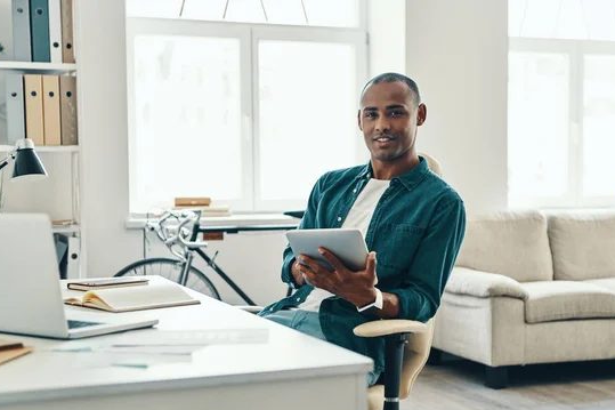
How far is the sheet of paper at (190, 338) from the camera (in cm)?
161.2
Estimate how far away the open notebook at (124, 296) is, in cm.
204.5
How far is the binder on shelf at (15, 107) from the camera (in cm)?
403.9
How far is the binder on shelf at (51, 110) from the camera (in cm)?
408.6
